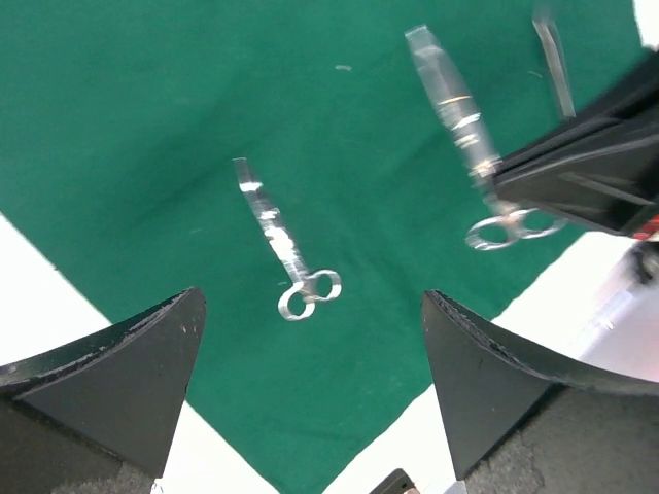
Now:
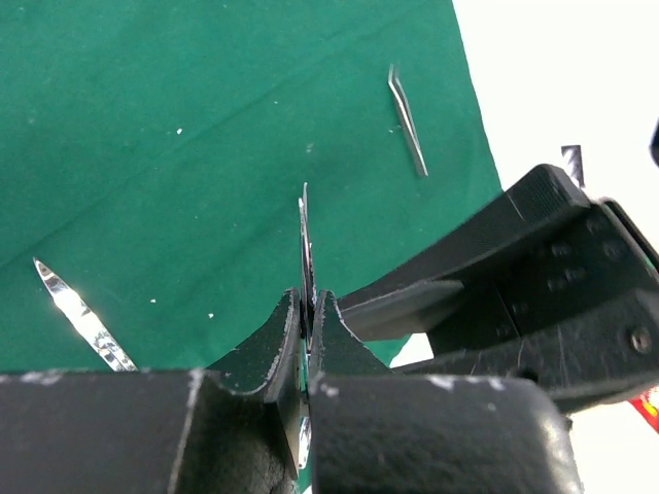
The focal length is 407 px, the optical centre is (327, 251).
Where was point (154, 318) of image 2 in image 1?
[311, 219]
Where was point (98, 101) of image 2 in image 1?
[283, 42]
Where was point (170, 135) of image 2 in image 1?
[333, 70]
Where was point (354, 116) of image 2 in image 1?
[495, 57]
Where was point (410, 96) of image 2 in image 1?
[557, 36]
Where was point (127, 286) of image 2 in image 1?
[293, 190]
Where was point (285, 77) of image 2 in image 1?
[431, 20]
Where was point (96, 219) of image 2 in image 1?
[276, 135]
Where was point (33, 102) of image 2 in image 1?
[242, 43]
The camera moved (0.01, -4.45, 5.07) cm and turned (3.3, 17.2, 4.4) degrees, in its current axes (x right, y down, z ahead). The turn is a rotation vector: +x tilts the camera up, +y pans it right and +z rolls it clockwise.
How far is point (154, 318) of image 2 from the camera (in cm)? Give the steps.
In image 1: (311, 219)
Lens distortion: small
Corrected for the turn = (311, 219) rotated by (-3.3, -17.2, -4.4) degrees = (182, 248)
Disparity in y = 248 - 318 = -70 px
Pixels from centre = 248 - 251 = -3 px
Depth = (focal length · move down - pixels from centre · move ahead) / disparity = (407 · (-4.45) - (-3) · 5.07) / (-70) = (-1811.15 - (-15.21)) / (-70) = -1795.94 / (-70) = 25.7 cm
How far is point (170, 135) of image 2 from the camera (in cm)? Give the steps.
In image 1: (333, 70)
Lens distortion: small
Corrected for the turn = (333, 70) rotated by (-3.3, -17.2, -4.4) degrees = (195, 95)
Disparity in y = 95 - 135 = -40 px
Pixels from centre = 95 - 251 = -156 px
Depth = (focal length · move down - pixels from centre · move ahead) / disparity = (407 · (-4.45) - (-156) · 5.07) / (-40) = (-1811.15 - (-790.92)) / (-40) = -1020.23 / (-40) = 25.5 cm
